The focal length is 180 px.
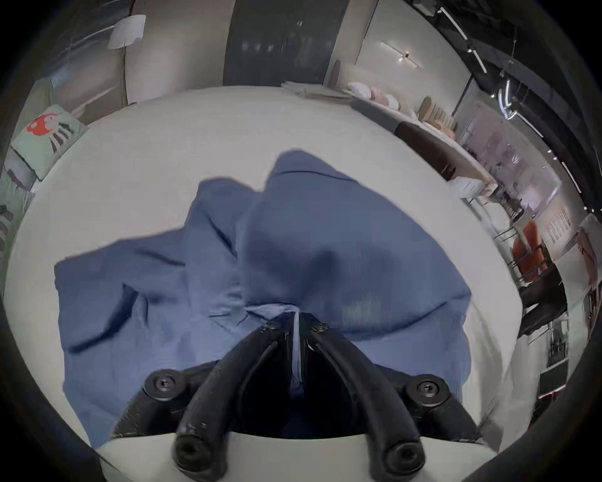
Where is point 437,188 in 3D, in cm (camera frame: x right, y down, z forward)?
(36.5, -13.9, 37.4)

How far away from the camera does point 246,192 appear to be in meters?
0.189

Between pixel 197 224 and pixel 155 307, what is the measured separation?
87 millimetres

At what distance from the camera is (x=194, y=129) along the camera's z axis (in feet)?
0.926

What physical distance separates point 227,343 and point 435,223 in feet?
1.142

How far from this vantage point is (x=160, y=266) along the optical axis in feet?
0.413

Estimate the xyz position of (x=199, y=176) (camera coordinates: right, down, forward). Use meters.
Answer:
(-0.133, -0.083, 0.197)

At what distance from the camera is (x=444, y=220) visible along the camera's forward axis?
28.2 centimetres

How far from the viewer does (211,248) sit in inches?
5.65

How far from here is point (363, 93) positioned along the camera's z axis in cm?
176.1

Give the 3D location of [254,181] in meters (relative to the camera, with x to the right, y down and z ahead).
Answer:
(-0.059, -0.073, 0.209)

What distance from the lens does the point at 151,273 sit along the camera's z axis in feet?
0.395

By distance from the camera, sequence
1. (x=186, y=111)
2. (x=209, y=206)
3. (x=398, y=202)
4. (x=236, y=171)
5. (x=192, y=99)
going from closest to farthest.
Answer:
(x=209, y=206)
(x=236, y=171)
(x=398, y=202)
(x=186, y=111)
(x=192, y=99)

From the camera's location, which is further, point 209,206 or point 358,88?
point 358,88

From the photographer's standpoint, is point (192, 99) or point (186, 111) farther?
point (192, 99)

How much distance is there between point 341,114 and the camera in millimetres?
566

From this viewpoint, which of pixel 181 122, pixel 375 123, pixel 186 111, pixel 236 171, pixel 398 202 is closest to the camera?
pixel 236 171

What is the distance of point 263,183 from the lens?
210 mm

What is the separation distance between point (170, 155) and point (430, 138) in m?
1.762

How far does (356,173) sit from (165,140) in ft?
1.223

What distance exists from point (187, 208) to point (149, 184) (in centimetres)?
9.0

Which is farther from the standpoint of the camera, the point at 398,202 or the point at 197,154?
the point at 398,202

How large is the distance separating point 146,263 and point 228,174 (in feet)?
0.479
